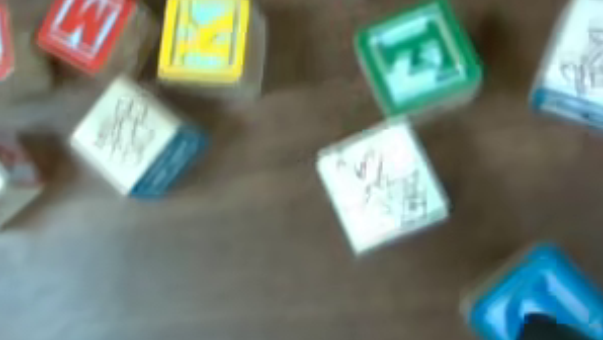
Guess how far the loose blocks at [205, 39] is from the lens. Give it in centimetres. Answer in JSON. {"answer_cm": 21.7}
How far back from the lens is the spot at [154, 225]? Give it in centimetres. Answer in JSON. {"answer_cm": 24.6}
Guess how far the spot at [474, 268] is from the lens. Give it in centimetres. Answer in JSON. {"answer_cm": 22.8}
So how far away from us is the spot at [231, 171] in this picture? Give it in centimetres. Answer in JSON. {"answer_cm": 24.3}
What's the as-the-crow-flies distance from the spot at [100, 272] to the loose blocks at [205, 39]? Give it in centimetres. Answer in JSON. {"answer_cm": 9.9}
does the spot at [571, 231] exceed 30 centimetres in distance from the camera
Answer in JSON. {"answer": false}
